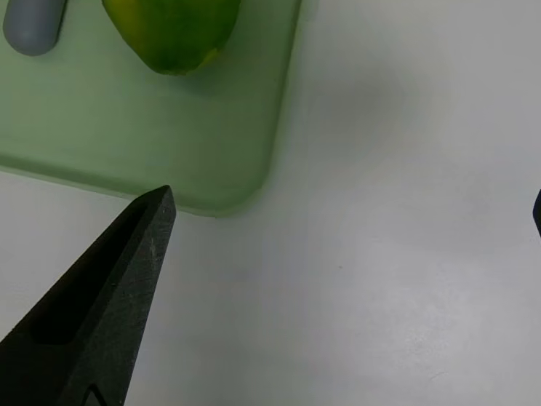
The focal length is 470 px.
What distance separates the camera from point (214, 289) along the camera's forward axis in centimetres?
27.1

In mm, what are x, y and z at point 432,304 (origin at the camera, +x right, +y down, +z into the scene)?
(90, 56, 252)

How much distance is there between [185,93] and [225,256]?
0.091m

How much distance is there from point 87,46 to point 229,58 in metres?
0.078

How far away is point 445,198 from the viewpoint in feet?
0.805

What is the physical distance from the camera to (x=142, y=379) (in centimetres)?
28.5

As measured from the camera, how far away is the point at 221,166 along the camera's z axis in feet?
0.857

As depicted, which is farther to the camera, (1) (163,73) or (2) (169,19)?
(1) (163,73)

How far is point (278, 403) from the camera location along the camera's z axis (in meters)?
0.273

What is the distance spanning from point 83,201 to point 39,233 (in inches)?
1.33

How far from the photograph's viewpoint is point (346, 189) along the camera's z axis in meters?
0.253

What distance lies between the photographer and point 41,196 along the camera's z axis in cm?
28.1

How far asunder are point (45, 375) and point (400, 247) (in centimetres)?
21.0

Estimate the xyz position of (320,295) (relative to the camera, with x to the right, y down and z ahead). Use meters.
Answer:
(0.028, 0.052, 0.262)

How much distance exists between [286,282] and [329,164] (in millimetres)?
70

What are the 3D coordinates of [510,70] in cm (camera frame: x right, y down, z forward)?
(12.3, -6.8, 23.3)

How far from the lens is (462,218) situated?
9.64 inches

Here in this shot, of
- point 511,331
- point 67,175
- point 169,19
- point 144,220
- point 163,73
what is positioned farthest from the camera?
point 67,175

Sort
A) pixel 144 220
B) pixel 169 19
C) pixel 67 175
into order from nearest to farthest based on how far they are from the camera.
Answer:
pixel 144 220, pixel 169 19, pixel 67 175

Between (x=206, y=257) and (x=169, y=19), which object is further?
(x=206, y=257)

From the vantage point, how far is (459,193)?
0.800 ft

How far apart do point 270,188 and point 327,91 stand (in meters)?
0.060
